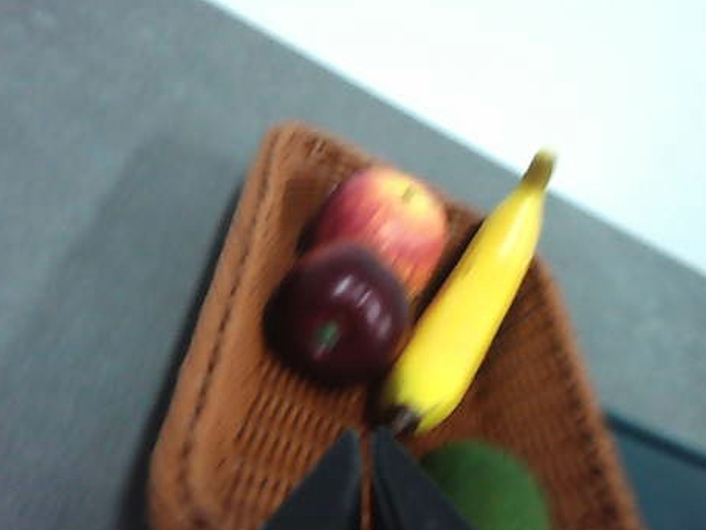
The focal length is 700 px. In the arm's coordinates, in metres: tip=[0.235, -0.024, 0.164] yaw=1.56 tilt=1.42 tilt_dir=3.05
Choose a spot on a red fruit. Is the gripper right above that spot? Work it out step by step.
Red fruit: at (339, 310)
Spot straight below the gripper: below the image
Gap right in the image ≈ 0.026 m
Gap up in the image ≈ 0.167 m
Image right, in the arm's axes = (cos(yaw), sin(yaw)) = (cos(1.56), sin(1.56)) = (0.011, 1.000)
Image up, in the arm's axes = (-sin(yaw), cos(yaw)) = (-1.000, 0.011)
Move = gap right × image right + gap up × image up = 0.026 × (0.011, 1.000) + 0.167 × (-1.000, 0.011) = (-0.167, 0.028) m
Goal = tip + move = (0.235, -0.024) + (-0.167, 0.028) = (0.068, 0.004) m
Distance to move = √((-0.167)² + 0.028²) = 0.169 m
Lined up (within 0.02 m)? 0.169 ≥ 0.02, so no
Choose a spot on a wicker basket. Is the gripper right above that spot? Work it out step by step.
Wicker basket: at (250, 426)
Spot straight below the gripper: below the image
Gap right in the image ≈ 0.010 m
Gap up in the image ≈ 0.131 m
Image right, in the arm's axes = (cos(yaw), sin(yaw)) = (cos(1.56), sin(1.56)) = (0.011, 1.000)
Image up, in the arm's axes = (-sin(yaw), cos(yaw)) = (-1.000, 0.011)
Move = gap right × image right + gap up × image up = 0.010 × (0.011, 1.000) + 0.131 × (-1.000, 0.011) = (-0.131, 0.011) m
Goal = tip + move = (0.235, -0.024) + (-0.131, 0.011) = (0.104, -0.013) m
Distance to move = √((-0.131)² + 0.011²) = 0.131 m
Lined up (within 0.02 m)? 0.131 ≥ 0.02, so no
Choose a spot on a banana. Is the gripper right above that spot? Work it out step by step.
Banana: at (432, 374)
Spot straight below the gripper: below the image
Gap right in the image ≈ 0.077 m
Gap up in the image ≈ 0.163 m
Image right, in the arm's axes = (cos(yaw), sin(yaw)) = (cos(1.56), sin(1.56)) = (0.011, 1.000)
Image up, in the arm's axes = (-sin(yaw), cos(yaw)) = (-1.000, 0.011)
Move = gap right × image right + gap up × image up = 0.077 × (0.011, 1.000) + 0.163 × (-1.000, 0.011) = (-0.162, 0.079) m
Goal = tip + move = (0.235, -0.024) + (-0.162, 0.079) = (0.073, 0.055) m
Distance to move = √((-0.162)² + 0.079²) = 0.180 m
Lined up (within 0.02 m)? 0.180 ≥ 0.02, so no
